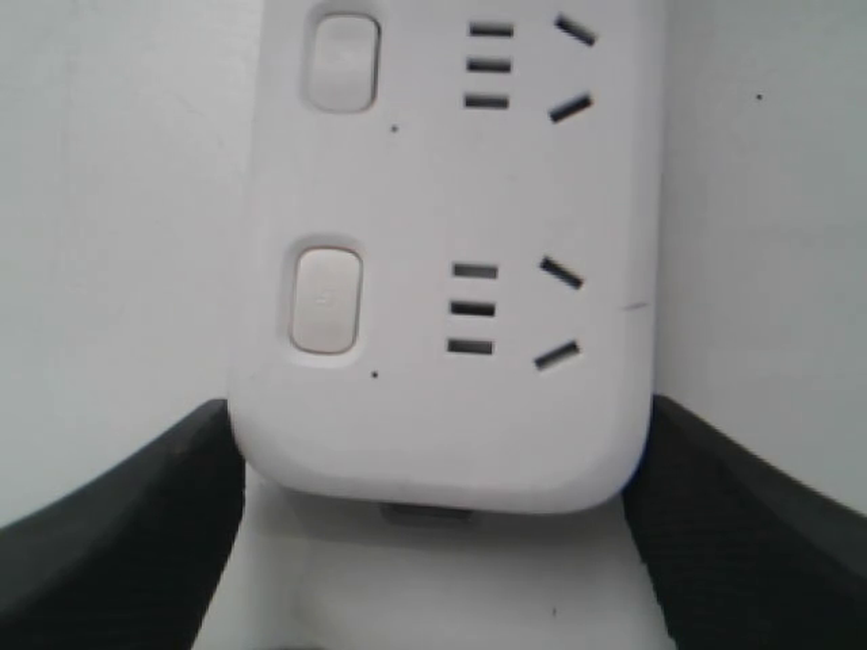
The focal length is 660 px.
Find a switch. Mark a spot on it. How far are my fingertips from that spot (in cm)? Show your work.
Where the fingertips would meet: at (440, 472), depth ≈ 12.0 cm
Switch: at (342, 75), depth ≈ 11.7 cm
Forward = object depth - fingertip depth = 11.7 - 12.0 = -0.3 cm
Right of the fingertips ≈ -1.7 cm
Down from the fingertips ≈ -7.0 cm
Straight-line distance = sqrt(forward^2 + right^2 + down^2) = sqrt((-0.3)^2 + (-1.7)^2 + (-7.0)^2) = 7.2 cm
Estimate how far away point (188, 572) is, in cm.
9.6
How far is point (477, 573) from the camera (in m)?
0.134
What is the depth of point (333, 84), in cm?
11.7
